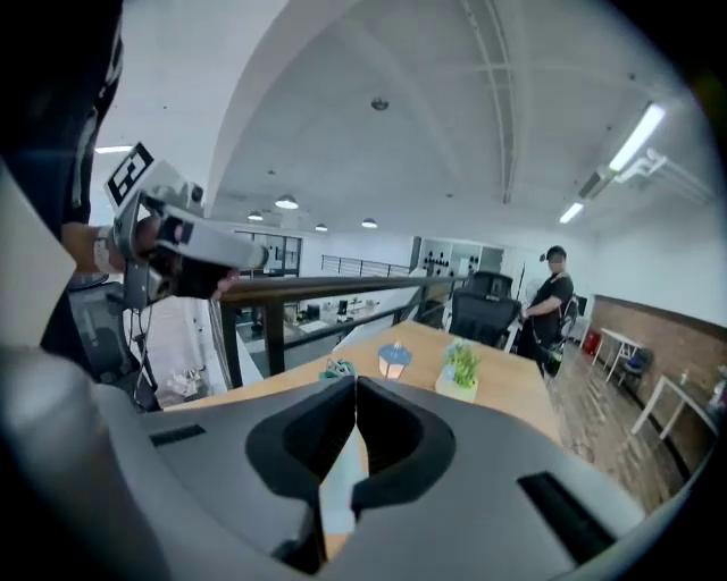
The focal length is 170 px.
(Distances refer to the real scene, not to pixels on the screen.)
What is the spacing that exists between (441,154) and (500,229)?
270.4cm

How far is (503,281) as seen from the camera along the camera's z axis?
92.3 cm

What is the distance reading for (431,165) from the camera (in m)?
3.13

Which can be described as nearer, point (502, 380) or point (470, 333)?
point (502, 380)

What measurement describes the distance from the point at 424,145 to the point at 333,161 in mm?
2085

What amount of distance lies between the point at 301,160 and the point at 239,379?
15.289 feet

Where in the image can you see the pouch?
(337,369)

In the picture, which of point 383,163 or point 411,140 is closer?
point 411,140

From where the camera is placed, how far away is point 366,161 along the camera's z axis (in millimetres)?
3378

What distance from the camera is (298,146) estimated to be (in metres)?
2.85

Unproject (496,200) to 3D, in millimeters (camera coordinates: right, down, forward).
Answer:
(3742, -2560, 3625)

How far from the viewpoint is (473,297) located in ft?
3.43

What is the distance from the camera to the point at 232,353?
0.45 metres

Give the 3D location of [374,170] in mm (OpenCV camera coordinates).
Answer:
(332, -3082, 3753)

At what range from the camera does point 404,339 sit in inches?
31.14

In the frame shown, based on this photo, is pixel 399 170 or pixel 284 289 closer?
pixel 284 289

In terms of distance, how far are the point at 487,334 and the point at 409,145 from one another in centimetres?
351.7

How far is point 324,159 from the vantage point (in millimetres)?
3353
